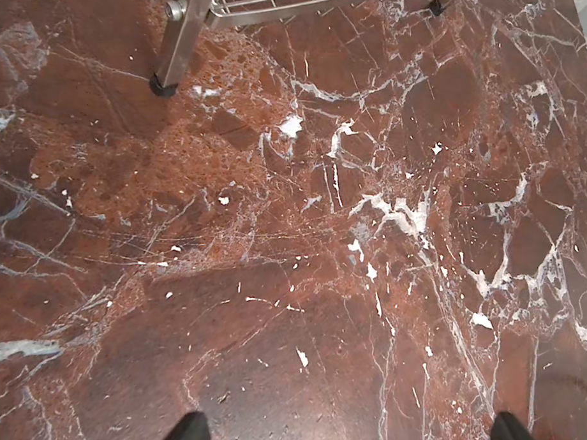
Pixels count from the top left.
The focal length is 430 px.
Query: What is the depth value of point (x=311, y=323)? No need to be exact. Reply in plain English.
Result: Point (x=311, y=323) has a depth from the camera of 31 centimetres.
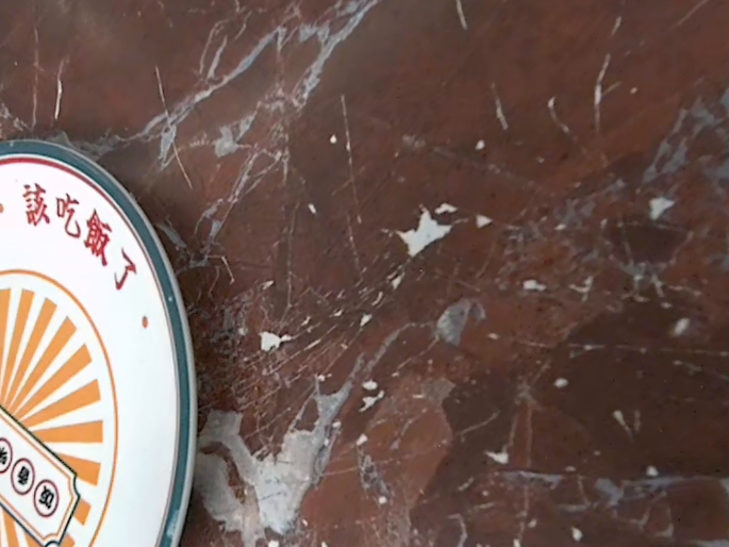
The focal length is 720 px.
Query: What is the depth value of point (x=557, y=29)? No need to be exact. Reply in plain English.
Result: Point (x=557, y=29) has a depth from the camera of 19 centimetres.
